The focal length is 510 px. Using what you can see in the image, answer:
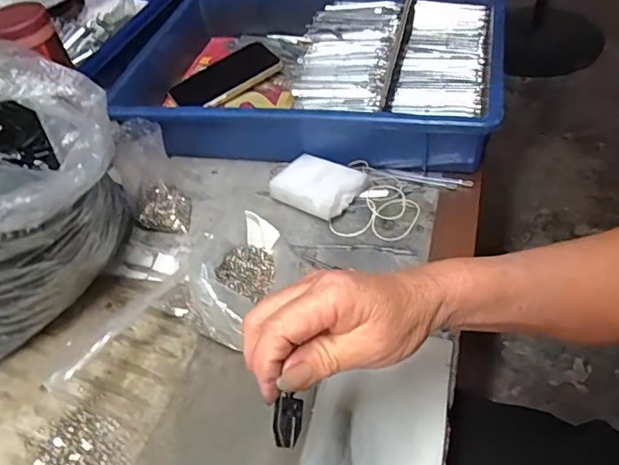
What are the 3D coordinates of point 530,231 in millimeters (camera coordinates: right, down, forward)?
(535, -3, 1243)

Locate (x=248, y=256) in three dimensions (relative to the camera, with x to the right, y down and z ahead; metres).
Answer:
(-0.057, 0.023, 0.478)

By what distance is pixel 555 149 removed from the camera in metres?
1.38

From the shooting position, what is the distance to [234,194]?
55.6 cm

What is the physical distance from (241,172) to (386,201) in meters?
0.17

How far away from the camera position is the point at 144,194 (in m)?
0.53

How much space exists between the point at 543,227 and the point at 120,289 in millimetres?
1060

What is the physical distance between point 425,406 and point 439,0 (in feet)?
1.64

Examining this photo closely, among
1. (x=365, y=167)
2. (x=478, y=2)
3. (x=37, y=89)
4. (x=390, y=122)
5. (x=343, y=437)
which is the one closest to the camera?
(x=343, y=437)

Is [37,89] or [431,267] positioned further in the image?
[37,89]

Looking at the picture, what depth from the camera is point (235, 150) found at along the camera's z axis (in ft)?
1.91

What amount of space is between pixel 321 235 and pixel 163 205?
16.9cm

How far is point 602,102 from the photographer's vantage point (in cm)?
144.9

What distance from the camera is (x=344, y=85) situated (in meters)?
0.60

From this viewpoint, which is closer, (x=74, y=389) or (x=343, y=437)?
(x=343, y=437)

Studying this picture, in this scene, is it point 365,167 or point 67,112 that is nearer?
point 67,112

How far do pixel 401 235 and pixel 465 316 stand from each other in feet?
0.60

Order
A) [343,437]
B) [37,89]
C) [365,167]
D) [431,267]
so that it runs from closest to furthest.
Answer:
[431,267] < [343,437] < [37,89] < [365,167]

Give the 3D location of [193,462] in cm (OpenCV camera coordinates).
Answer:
(-8.4, 16.6, 37.3)

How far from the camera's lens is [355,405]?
37.7cm

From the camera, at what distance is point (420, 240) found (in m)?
0.48

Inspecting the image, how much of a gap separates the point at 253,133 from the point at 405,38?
0.23 meters

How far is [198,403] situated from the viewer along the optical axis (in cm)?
40.4
